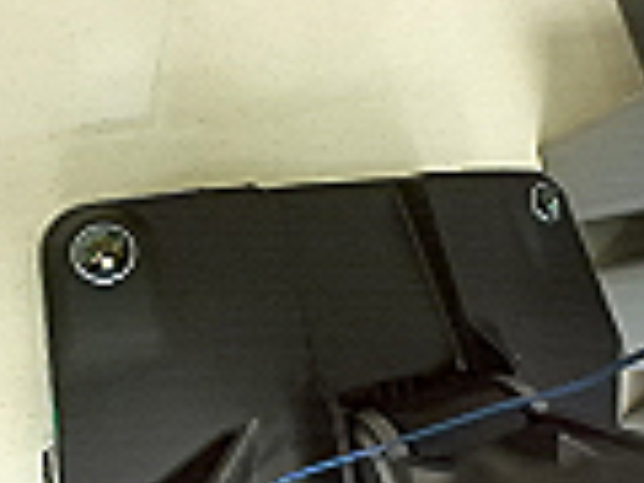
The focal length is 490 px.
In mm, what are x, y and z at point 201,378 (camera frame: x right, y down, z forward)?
(-110, 124, 444)

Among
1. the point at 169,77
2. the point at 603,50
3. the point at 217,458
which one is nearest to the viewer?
the point at 217,458

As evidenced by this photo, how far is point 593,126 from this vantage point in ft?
3.15

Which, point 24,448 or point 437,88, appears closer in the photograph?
point 24,448

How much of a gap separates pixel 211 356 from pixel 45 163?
17.55 inches

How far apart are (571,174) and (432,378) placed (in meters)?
0.71

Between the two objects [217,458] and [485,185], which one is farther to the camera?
[485,185]

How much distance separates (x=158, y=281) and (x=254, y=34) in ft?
1.92

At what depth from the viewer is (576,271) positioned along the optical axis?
2.098ft

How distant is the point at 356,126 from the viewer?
916mm

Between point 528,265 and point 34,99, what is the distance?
0.73 meters

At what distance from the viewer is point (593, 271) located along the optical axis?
65.1 cm

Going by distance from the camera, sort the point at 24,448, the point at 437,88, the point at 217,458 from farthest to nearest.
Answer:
the point at 437,88 → the point at 24,448 → the point at 217,458

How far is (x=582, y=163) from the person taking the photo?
99.9 centimetres

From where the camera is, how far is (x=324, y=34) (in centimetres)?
92.8

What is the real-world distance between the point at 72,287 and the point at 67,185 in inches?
13.28

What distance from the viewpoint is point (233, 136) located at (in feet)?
2.69

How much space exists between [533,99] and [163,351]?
3.314 feet

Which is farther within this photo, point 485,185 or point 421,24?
point 421,24

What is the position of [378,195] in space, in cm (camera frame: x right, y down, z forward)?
(7.1, -5.8, 61.5)

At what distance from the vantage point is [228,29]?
0.85 metres

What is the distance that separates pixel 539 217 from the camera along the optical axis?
0.64m

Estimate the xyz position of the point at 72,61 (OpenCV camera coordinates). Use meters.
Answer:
(-0.382, -0.276, 0.743)
